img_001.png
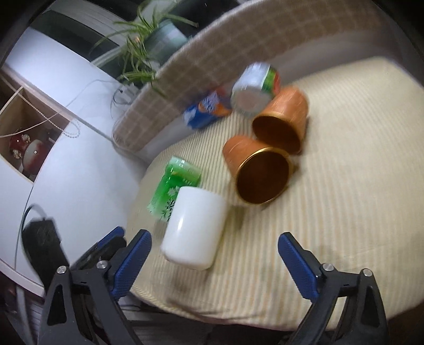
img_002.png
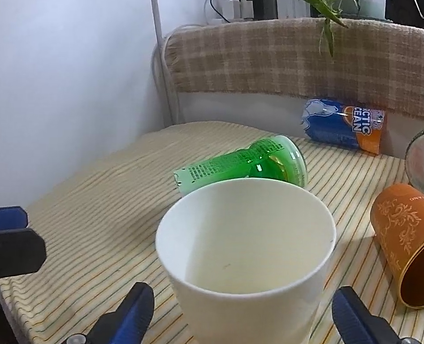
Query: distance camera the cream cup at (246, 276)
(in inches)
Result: roughly 5.9 inches
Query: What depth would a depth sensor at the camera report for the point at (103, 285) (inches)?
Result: roughly 8.4 inches
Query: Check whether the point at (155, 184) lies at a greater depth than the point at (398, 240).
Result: yes
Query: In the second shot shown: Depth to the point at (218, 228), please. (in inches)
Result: roughly 5.6 inches
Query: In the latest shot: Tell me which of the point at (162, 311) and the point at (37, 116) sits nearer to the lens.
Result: the point at (162, 311)
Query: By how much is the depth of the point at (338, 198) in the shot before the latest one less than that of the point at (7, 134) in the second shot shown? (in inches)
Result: 9.3 inches
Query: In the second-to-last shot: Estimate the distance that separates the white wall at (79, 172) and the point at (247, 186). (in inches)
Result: roughly 22.6 inches
